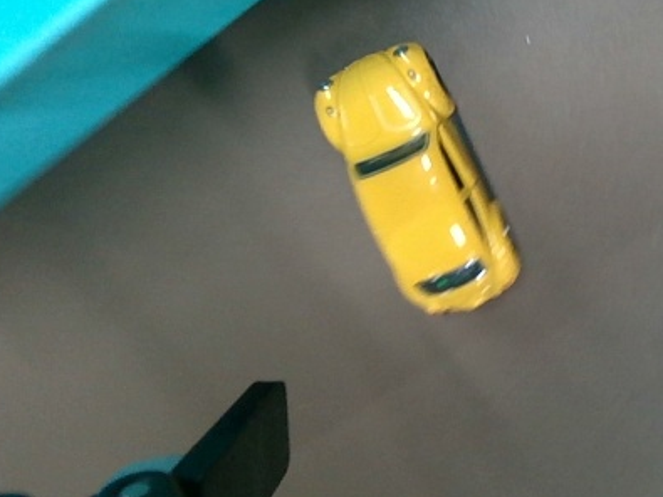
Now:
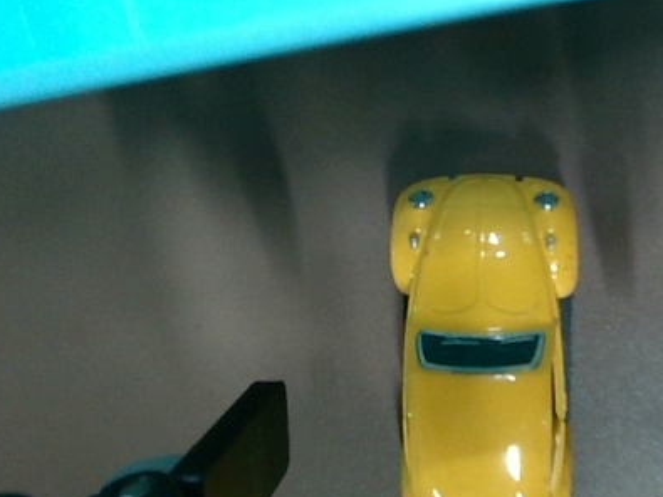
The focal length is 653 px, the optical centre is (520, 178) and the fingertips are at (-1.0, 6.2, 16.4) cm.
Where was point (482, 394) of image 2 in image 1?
[398, 177]
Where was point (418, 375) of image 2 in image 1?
[359, 187]
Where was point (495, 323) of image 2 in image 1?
[397, 138]
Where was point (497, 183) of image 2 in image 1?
[370, 56]
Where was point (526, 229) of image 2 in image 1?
[393, 73]
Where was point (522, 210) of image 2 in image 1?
[386, 63]
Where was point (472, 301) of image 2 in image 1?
[378, 131]
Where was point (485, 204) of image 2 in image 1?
[363, 69]
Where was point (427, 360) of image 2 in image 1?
[362, 174]
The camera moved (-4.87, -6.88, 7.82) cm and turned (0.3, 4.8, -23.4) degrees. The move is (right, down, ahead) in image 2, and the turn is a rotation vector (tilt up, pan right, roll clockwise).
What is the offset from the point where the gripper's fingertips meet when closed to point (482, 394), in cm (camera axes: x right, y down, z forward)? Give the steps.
In image 1: (398, 177)
Lens distortion: small
Corrected for the turn = (398, 177) rotated by (-0.3, -4.8, 23.4) degrees = (352, 120)
Disparity in y = 120 - 394 = -274 px
Pixels from centre = 120 - 178 = -58 px
Depth = (focal length * move down - pixels from centre * move ahead) / disparity = (653 * (-6.88) - (-58) * 7.82) / (-274) = (-4492.64 - (-453.56)) / (-274) = -4039.08 / (-274) = 14.7 cm
Right of the camera = (x - centre x) * depth / focal length = (482 - 520) * 14.7 / 653 = -0.9 cm
Down from the camera = (y - centre y) * depth / focal length = (394 - 178) * 14.7 / 653 = 4.9 cm
Offset = (right, down, depth) - fingertips = (-0.9, 4.9, 14.7) - (-1.0, 6.2, 16.4) = (0.1, -1.3, -1.7) cm
Between the fingers? maybe
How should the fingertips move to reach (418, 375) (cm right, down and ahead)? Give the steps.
In image 1: (359, 187)
Lens distortion: small
Corrected for the turn = (359, 187) rotated by (-0.3, -4.8, 23.4) degrees = (310, 113)
Disparity in y = 113 - 375 = -262 px
Pixels from centre = 113 - 178 = -65 px
Depth = (focal length * move down - pixels from centre * move ahead) / disparity = (653 * (-6.88) - (-65) * 7.82) / (-262) = (-4492.64 - (-508.3)) / (-262) = -3984.34 / (-262) = 15.2 cm
Right of the camera = (x - centre x) * depth / focal length = (418 - 520) * 15.2 / 653 = -2.4 cm
Down from the camera = (y - centre y) * depth / focal length = (375 - 178) * 15.2 / 653 = 4.6 cm
Offset = (right, down, depth) - fingertips = (-2.4, 4.6, 15.2) - (-1.0, 6.2, 16.4) = (-1.4, -1.6, -1.2) cm
Between the fingers? maybe
